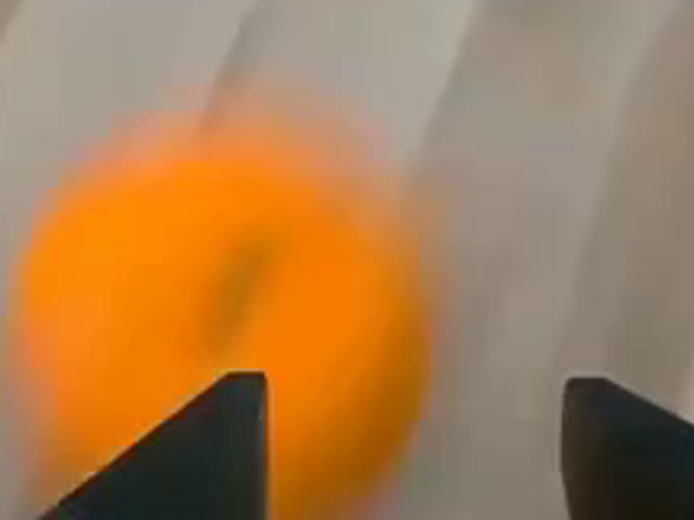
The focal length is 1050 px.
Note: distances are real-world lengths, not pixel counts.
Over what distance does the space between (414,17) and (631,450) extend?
186mm

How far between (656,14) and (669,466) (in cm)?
21.7

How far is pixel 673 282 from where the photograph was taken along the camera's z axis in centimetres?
26.3

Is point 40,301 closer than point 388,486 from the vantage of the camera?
Yes

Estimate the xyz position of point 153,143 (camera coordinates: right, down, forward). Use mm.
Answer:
(-44, -26, 235)

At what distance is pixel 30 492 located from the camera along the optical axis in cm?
21.4

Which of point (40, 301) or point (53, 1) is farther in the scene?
point (53, 1)

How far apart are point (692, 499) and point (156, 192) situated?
131mm

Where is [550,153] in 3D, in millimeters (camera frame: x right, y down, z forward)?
(50, -27, 261)

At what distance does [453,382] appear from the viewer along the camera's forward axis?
24.3 cm

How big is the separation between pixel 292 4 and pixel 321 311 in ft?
0.313

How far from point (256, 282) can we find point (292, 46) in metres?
0.083

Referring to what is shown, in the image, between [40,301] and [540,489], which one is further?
[540,489]

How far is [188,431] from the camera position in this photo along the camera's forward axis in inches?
3.53

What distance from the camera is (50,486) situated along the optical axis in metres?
0.215

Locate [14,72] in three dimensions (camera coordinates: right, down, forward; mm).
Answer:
(-74, -42, 229)

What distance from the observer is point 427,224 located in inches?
9.79

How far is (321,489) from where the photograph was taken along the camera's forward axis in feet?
0.614

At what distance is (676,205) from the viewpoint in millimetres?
268

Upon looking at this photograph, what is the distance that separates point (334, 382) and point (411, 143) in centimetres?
8.7

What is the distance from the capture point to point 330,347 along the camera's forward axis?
0.603ft
